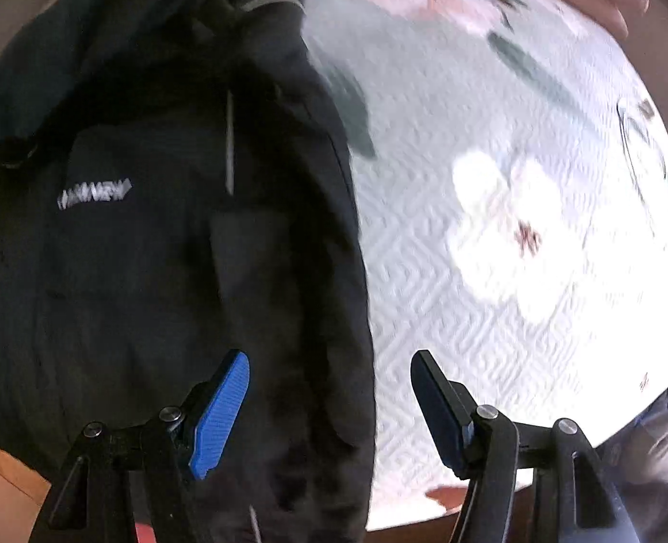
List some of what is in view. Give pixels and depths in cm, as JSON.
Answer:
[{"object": "bedspread", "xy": [502, 271], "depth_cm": 19.1}, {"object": "jacket", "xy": [143, 271], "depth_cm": 15.6}]

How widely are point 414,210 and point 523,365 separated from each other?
0.478 ft

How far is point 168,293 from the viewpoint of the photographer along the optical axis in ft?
0.52

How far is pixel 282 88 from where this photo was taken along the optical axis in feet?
0.57

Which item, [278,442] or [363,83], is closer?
[278,442]

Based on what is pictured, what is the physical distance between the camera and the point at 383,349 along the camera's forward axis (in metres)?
0.18

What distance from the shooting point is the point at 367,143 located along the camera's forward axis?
0.647 feet

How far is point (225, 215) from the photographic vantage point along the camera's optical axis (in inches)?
6.67

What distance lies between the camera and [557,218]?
202mm

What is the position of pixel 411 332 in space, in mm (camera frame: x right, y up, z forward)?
(49, -38, 181)

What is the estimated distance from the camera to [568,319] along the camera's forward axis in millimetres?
192

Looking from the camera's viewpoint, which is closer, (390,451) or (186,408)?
(186,408)

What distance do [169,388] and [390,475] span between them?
160 mm

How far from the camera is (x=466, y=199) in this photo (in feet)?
0.64

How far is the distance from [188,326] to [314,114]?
15.8cm

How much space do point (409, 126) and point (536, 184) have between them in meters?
0.12

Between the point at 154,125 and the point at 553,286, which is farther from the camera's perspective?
the point at 553,286

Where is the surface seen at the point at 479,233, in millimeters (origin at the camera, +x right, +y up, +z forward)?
(105, 28, 192)
